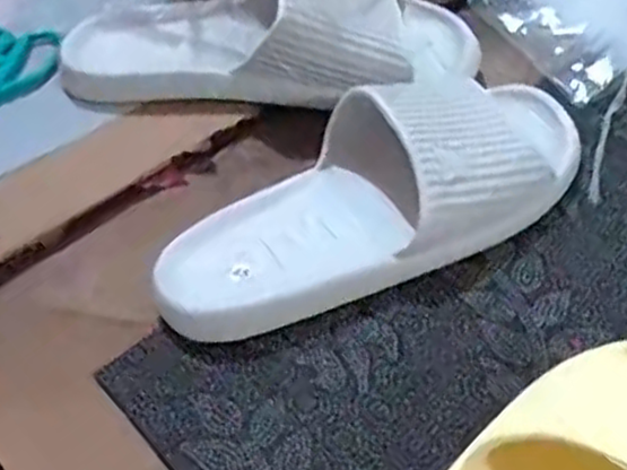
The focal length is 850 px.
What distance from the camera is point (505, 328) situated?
1.486 feet

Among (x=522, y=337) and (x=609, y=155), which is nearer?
(x=522, y=337)

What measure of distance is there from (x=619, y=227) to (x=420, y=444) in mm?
184

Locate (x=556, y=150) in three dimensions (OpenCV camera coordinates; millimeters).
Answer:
(148, -51, 515)

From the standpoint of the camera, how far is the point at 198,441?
41.5 centimetres

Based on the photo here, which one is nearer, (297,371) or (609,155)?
(297,371)

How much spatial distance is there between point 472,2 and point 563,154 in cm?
17.4

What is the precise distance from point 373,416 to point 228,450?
0.073 m

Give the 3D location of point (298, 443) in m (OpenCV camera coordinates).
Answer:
(-0.007, 0.101, 0.412)

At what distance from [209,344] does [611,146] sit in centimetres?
28.3

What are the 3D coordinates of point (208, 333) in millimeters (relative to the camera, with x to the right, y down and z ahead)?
(-56, 53, 455)

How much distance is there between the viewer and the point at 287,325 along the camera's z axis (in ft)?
1.482

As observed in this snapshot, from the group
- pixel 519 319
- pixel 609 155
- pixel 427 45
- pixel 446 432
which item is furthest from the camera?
pixel 427 45

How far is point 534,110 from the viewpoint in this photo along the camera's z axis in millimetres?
551

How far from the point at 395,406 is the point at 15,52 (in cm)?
40.5

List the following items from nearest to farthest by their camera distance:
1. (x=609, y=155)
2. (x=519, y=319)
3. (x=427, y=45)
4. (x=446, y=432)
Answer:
(x=446, y=432) → (x=519, y=319) → (x=609, y=155) → (x=427, y=45)

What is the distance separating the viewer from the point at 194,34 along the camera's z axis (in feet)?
2.054

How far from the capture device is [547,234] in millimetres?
492

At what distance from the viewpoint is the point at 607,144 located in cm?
53.9

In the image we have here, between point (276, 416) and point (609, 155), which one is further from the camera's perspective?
point (609, 155)

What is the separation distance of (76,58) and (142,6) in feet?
0.212

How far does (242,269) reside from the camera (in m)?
0.467

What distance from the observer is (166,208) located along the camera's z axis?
0.524 meters
